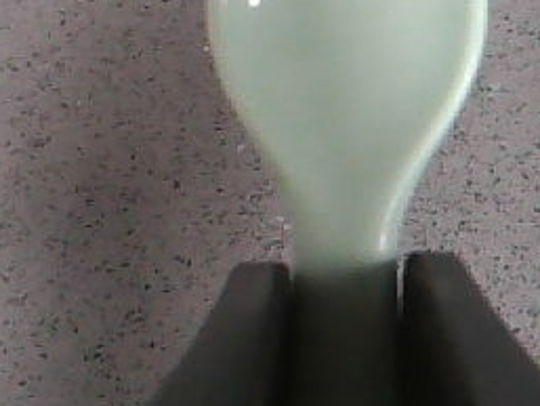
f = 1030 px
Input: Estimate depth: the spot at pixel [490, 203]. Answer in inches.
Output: Close to 16.1 inches.
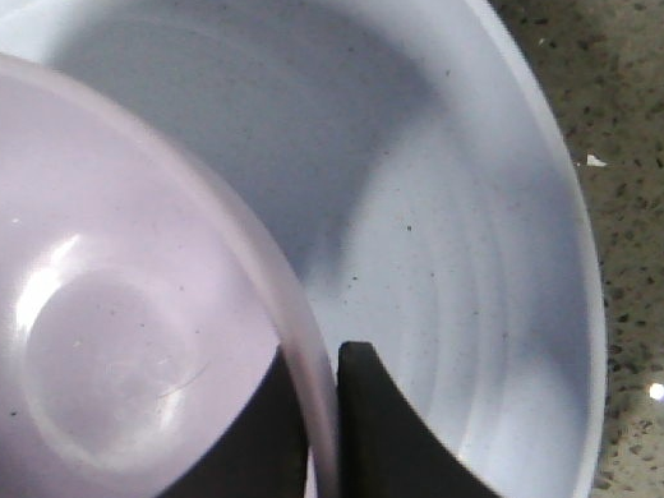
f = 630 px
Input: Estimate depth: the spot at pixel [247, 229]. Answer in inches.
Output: Close to 3.8 inches.
